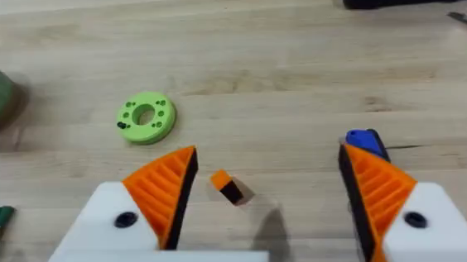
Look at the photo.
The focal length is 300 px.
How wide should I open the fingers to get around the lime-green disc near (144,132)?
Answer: 3.5 in
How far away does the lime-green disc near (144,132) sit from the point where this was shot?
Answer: 18.1 in
